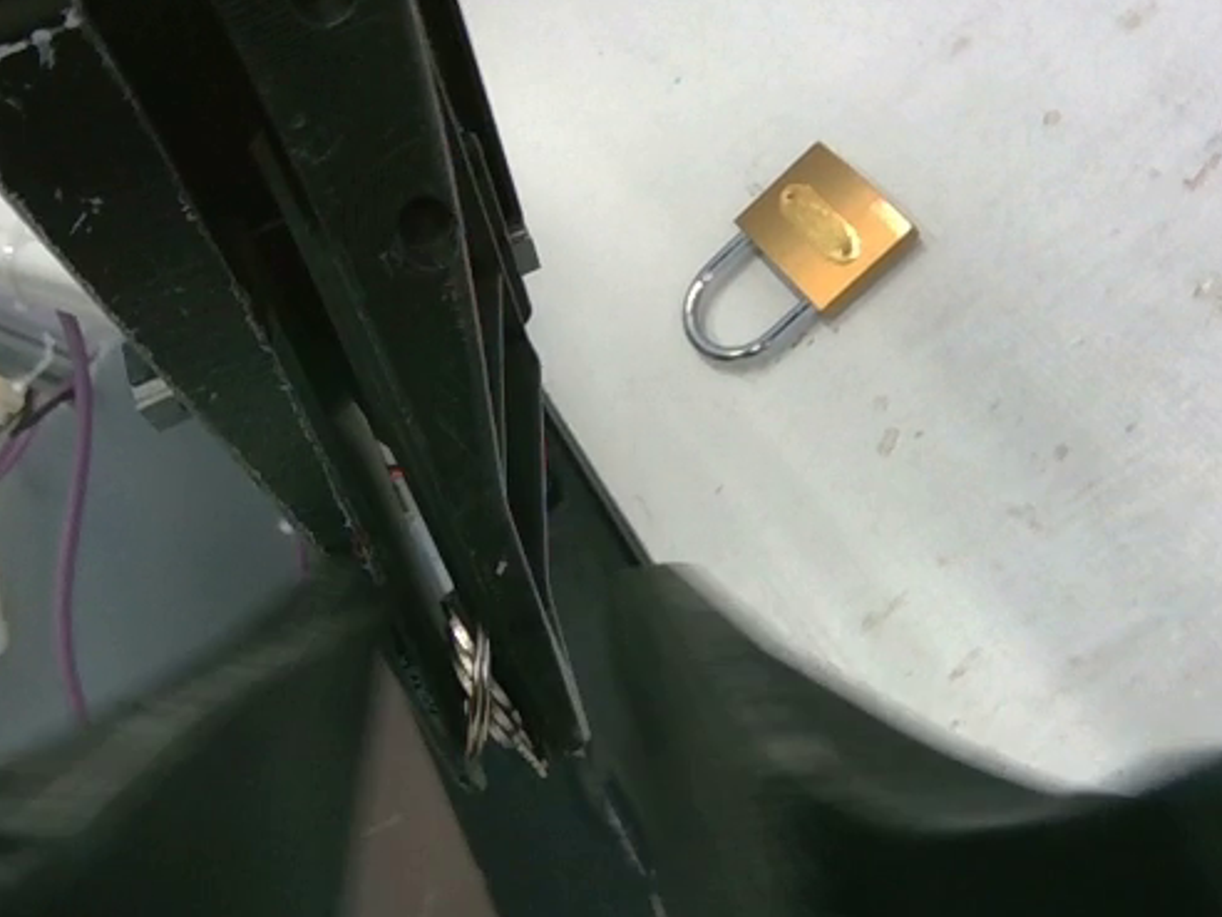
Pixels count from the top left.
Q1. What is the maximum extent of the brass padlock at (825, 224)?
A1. 0.101 m

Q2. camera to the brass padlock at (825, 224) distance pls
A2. 0.455 m

